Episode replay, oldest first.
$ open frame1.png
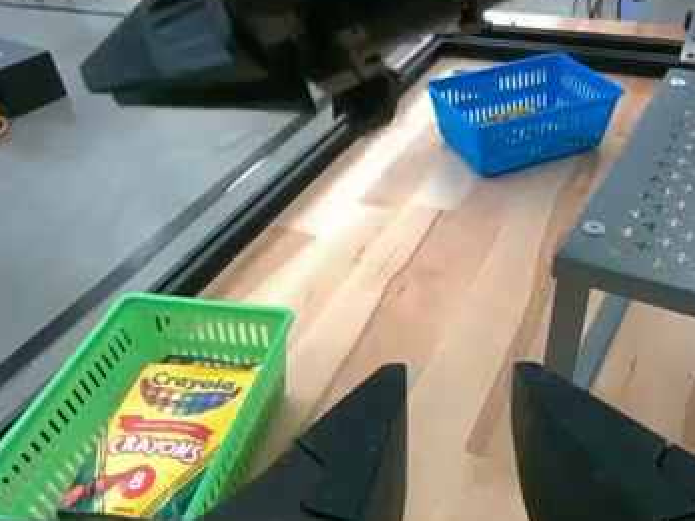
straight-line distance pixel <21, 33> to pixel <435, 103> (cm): 384.3
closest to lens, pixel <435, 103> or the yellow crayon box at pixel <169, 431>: yellow crayon box at pixel <169, 431>
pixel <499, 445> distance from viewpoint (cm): 35.3
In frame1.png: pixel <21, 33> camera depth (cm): 375.6
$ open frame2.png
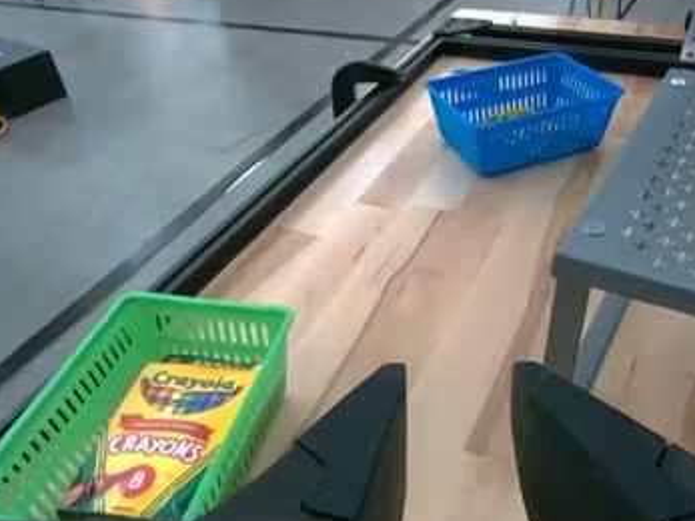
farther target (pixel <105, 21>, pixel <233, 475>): pixel <105, 21>
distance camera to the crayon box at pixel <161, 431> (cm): 34.9
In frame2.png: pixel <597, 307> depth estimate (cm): 42.9
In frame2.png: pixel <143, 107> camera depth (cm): 293.5
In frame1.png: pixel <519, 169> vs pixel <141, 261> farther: pixel <141, 261>
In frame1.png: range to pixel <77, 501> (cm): 32.3
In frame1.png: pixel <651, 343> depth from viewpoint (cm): 39.7
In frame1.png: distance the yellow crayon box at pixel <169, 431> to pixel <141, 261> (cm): 170.3
